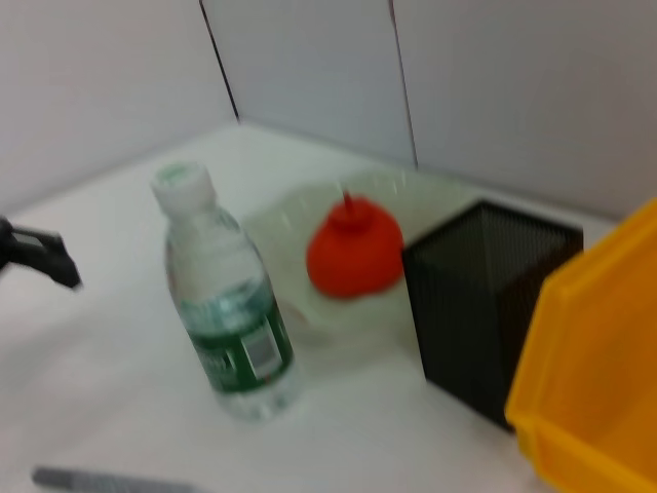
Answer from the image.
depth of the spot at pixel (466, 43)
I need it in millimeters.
553 millimeters
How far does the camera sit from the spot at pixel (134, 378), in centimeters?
48.6 centimeters
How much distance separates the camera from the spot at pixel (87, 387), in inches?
19.3 inches
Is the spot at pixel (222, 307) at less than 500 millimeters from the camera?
yes
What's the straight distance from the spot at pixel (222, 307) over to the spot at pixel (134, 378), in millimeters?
158 millimeters
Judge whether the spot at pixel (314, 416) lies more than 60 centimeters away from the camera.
no
